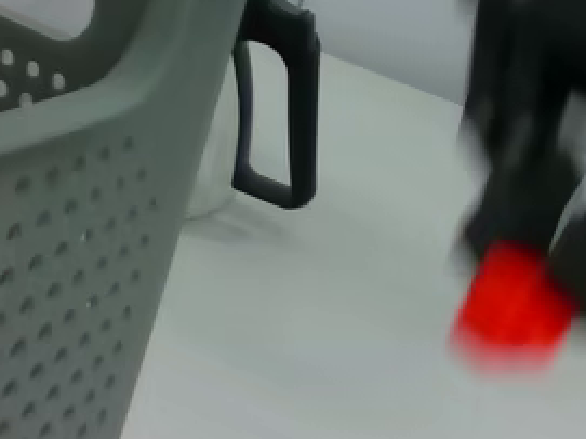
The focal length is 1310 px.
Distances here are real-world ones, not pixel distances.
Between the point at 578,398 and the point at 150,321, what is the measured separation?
0.27 m

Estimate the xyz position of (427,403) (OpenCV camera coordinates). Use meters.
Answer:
(0.053, 0.072, 0.521)

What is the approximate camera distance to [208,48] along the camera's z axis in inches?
12.15

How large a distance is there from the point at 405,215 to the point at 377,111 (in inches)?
7.08

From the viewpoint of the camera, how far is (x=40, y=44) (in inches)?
15.29

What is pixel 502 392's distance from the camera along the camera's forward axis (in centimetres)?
54.7

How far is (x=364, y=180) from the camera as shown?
29.01 inches

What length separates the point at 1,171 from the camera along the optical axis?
0.796 ft

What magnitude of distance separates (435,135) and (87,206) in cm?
58.5

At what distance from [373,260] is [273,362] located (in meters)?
0.13

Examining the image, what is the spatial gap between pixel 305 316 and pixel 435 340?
59mm

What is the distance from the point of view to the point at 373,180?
741mm

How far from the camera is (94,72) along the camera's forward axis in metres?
0.38

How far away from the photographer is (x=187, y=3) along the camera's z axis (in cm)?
27.1

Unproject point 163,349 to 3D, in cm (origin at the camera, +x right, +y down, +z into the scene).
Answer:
(-5.0, 5.0, 50.4)

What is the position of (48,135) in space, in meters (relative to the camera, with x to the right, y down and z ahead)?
(-0.045, -0.016, 0.241)

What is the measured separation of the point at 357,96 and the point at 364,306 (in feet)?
1.07

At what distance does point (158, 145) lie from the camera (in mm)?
309
